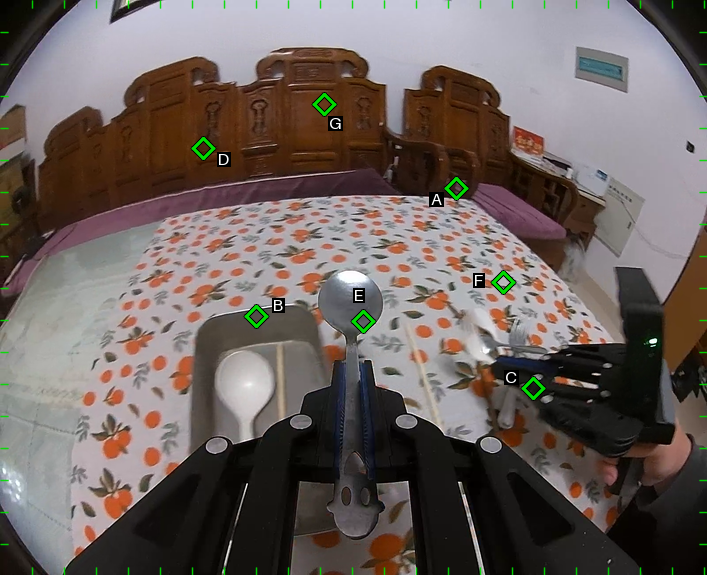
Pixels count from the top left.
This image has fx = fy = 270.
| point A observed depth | 0.90 meters |
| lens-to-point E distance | 0.16 meters |
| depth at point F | 0.42 meters |
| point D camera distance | 0.96 meters |
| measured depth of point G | 1.00 meters |
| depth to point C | 0.17 meters |
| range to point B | 0.27 meters |
